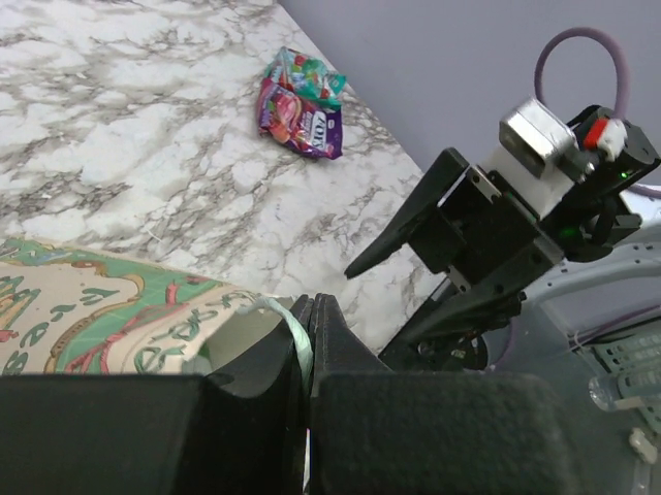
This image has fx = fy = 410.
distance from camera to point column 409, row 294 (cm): 67.0
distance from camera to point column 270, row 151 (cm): 66.1
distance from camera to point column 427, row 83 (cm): 82.2
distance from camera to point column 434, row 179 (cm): 29.6
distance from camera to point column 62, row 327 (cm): 20.0
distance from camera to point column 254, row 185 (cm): 61.0
